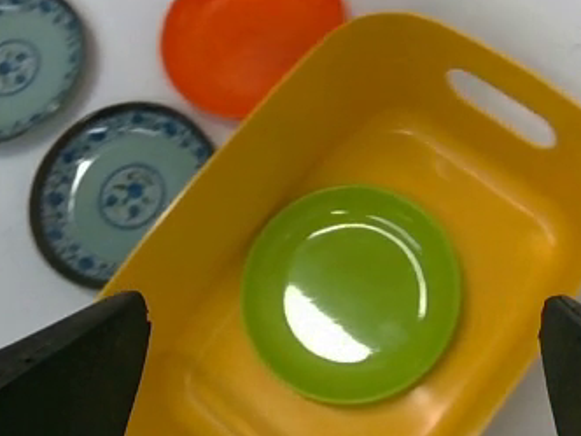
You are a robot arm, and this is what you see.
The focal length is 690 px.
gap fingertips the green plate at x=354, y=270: 13.0 inches
